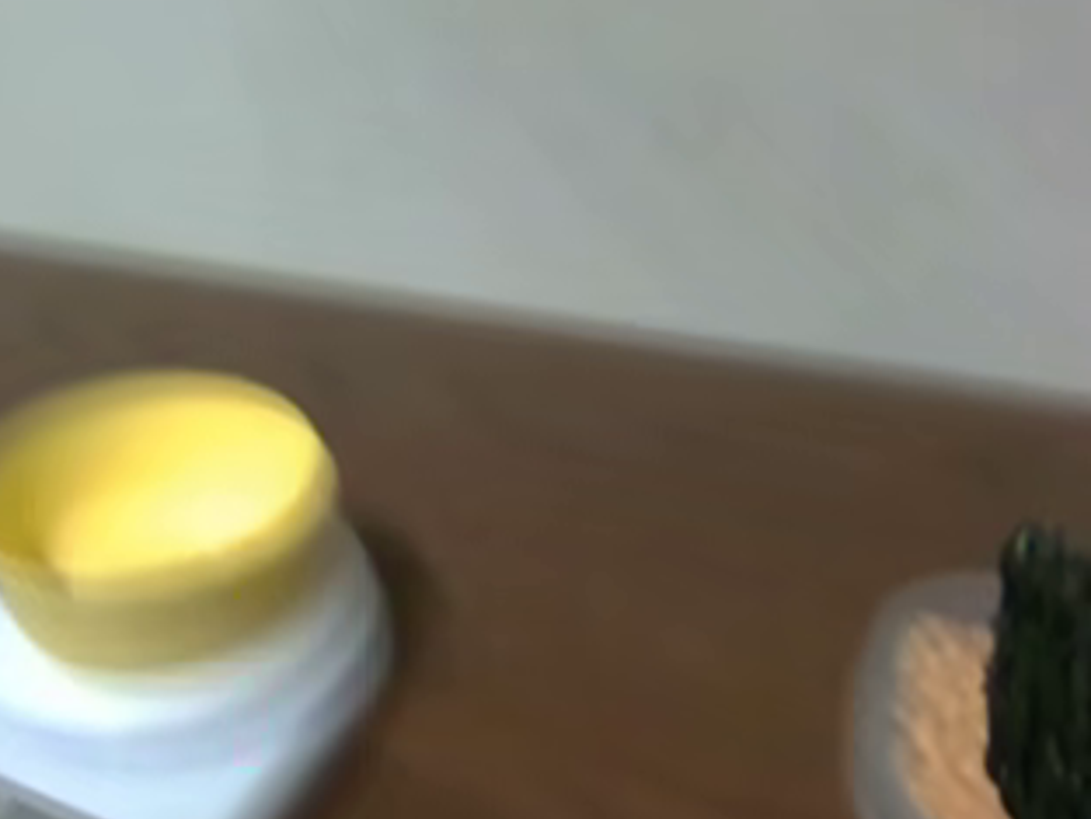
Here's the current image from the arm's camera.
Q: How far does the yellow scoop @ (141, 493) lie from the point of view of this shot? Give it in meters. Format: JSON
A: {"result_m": 0.418}
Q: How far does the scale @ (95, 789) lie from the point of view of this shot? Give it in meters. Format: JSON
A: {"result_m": 0.331}
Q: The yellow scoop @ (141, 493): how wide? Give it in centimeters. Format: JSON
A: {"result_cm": 11.5}
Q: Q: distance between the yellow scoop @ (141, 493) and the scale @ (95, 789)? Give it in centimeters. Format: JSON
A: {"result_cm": 11.2}
